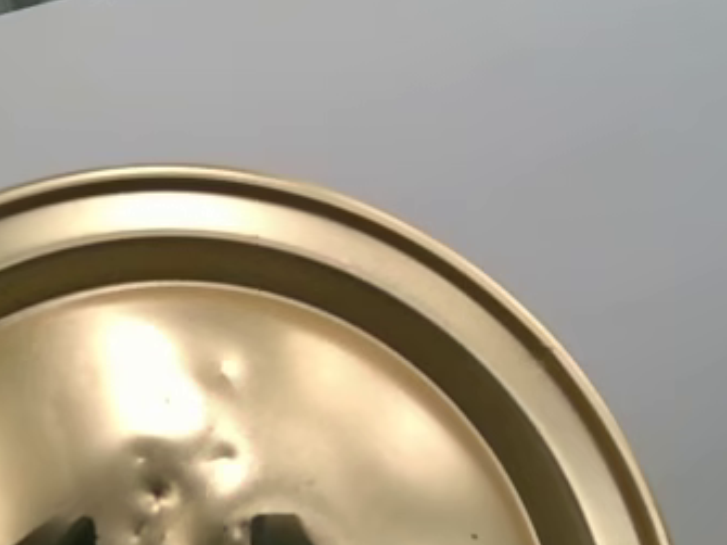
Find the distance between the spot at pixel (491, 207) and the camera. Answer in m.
0.417
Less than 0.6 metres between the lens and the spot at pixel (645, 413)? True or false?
True.
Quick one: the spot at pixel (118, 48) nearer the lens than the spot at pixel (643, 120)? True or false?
True.
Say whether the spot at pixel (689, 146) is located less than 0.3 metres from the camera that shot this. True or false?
False.
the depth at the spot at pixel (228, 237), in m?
0.169
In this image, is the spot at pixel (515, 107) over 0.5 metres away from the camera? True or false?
False.
